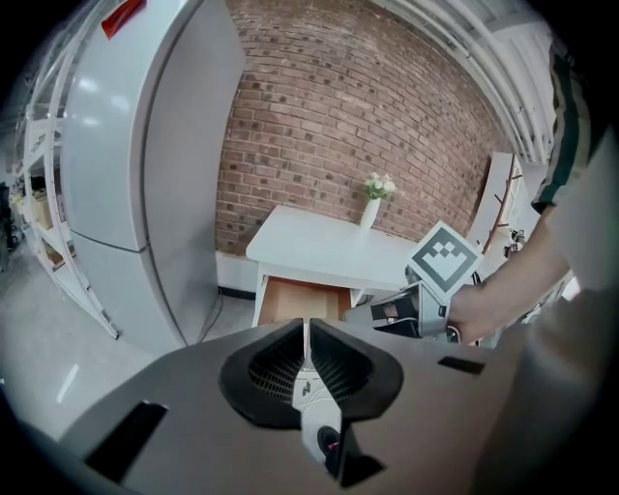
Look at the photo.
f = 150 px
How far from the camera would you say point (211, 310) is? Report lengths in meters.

Point (211, 310) sits about 0.897 m away.

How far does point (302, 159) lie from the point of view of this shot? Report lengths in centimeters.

It's about 72.9 cm away.

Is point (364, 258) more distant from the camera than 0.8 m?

No.

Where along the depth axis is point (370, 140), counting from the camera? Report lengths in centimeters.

The camera is 71.0 cm from point (370, 140).

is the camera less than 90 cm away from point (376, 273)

Yes.

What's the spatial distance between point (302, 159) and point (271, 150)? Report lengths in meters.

It's about 0.176 m.

